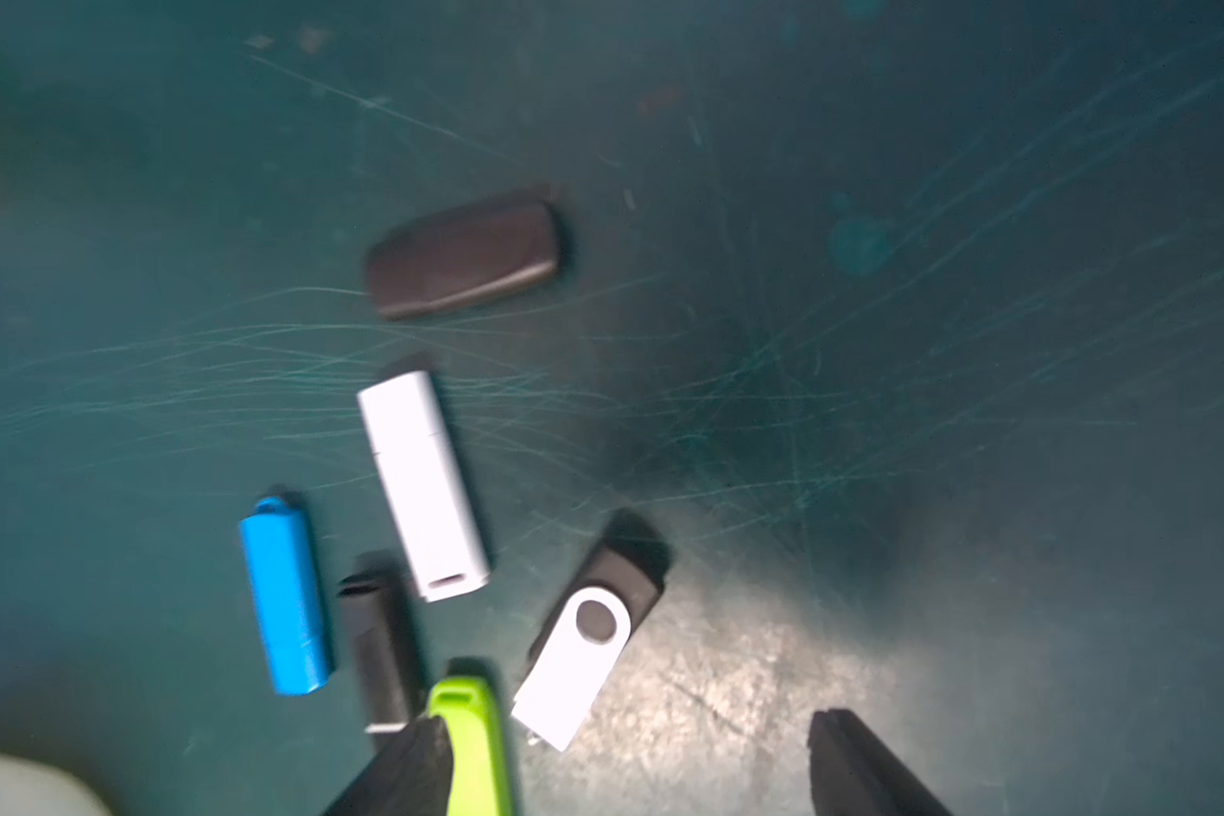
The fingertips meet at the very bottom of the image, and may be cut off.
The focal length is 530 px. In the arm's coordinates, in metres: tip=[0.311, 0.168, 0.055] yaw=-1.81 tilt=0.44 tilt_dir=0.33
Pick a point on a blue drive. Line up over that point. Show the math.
Blue drive: at (277, 544)
Spot straight below the gripper: (663, 644)
Error right in the image ≈ -0.115 m
Error up in the image ≈ 0.019 m
Image right, in the arm's axes = (cos(yaw), sin(yaw)) = (cos(-1.81), sin(-1.81)) = (-0.237, -0.972)
Image up, in the arm's axes = (-sin(yaw), cos(yaw)) = (0.972, -0.237)
Move = error right * image right + error up * image up = -0.115 * (-0.237, -0.972) + 0.019 * (0.972, -0.237) = (0.046, 0.107) m
Target = tip + move = (0.311, 0.168) + (0.046, 0.107) = (0.357, 0.275) m
Distance to move = sqrt(0.046^2 + 0.107^2) = 0.116 m
Lined up already (within 0.02 m)? 0.116 >= 0.02, so no
